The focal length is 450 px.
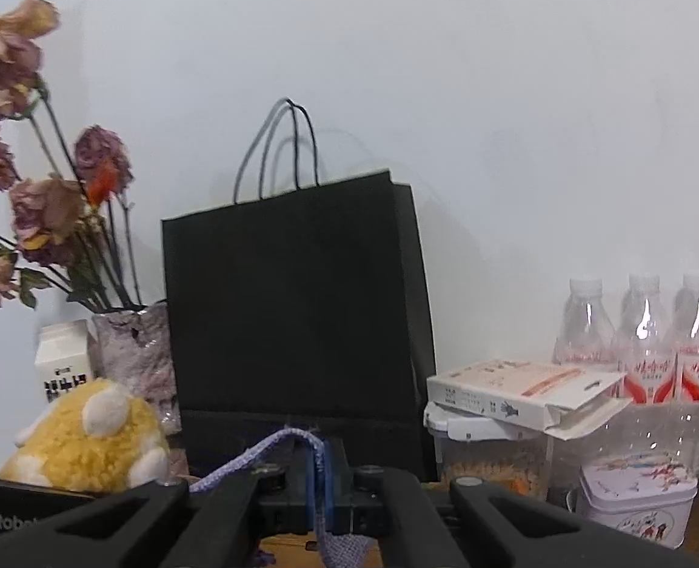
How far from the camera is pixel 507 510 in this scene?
7.5 centimetres

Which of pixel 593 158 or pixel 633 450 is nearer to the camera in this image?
pixel 633 450

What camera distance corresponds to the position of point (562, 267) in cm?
41.6

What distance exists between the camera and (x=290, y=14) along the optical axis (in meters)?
0.48

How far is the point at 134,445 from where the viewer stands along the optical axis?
0.16 meters

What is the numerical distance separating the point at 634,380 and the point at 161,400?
483mm

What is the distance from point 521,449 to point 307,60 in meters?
0.46

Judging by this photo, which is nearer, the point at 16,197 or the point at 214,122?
the point at 16,197

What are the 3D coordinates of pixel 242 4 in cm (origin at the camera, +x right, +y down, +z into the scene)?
(-13.0, -37.2, 49.8)

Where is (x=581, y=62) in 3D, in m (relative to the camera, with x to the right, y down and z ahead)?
(0.242, -0.236, 0.384)

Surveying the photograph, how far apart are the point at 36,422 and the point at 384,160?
0.40 m

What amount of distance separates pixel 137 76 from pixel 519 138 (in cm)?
51.8

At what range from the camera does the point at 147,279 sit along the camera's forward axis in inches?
22.85

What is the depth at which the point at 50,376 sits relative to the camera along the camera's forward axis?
1.431 feet

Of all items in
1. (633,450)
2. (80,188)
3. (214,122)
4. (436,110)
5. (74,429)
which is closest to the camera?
(74,429)

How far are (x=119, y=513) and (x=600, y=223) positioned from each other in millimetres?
454

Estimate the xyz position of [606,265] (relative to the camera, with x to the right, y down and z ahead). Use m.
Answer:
(0.257, -0.025, 0.399)

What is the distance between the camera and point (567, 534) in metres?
0.06

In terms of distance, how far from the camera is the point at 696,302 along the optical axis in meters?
0.34

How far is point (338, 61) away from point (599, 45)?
288 mm

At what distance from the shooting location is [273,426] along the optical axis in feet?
1.32

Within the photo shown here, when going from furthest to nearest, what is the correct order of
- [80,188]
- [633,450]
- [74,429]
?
[80,188] → [633,450] → [74,429]
